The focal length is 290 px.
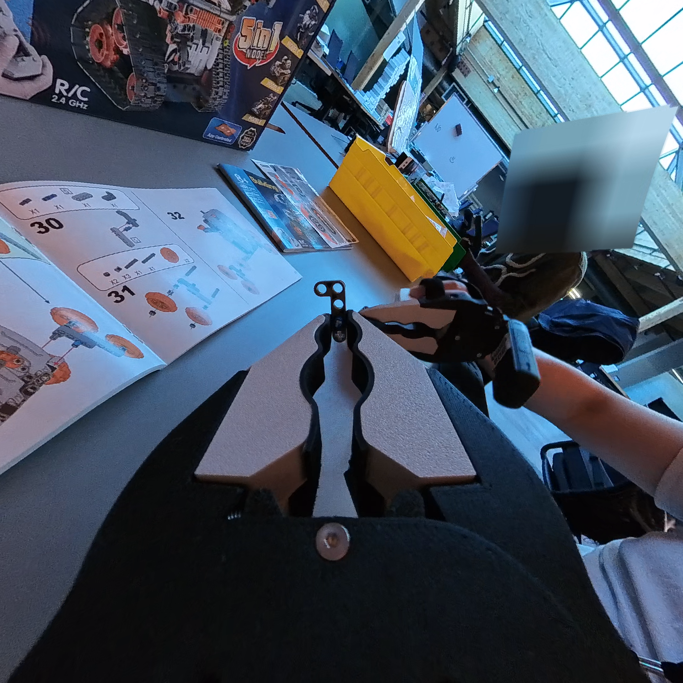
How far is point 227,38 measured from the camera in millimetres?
255

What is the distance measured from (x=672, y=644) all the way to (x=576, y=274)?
108.7 centimetres

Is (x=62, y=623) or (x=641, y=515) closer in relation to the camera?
(x=62, y=623)

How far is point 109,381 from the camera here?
122mm

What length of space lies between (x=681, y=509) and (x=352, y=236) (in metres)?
0.554

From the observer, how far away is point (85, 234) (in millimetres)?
163

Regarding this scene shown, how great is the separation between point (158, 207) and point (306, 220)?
215 millimetres

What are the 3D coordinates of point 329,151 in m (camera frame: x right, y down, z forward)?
(-0.034, -0.544, 0.821)

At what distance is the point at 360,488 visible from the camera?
200mm

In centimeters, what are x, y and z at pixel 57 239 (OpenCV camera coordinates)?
(-15.2, -5.4, 15.3)

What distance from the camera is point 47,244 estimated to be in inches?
5.90

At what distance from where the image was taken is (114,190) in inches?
7.80

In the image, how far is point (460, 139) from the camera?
326.0 centimetres

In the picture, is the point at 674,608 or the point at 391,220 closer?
the point at 674,608

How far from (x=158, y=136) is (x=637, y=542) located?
0.700 m

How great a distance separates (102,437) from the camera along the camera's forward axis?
0.124 meters

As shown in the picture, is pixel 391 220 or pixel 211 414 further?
pixel 391 220
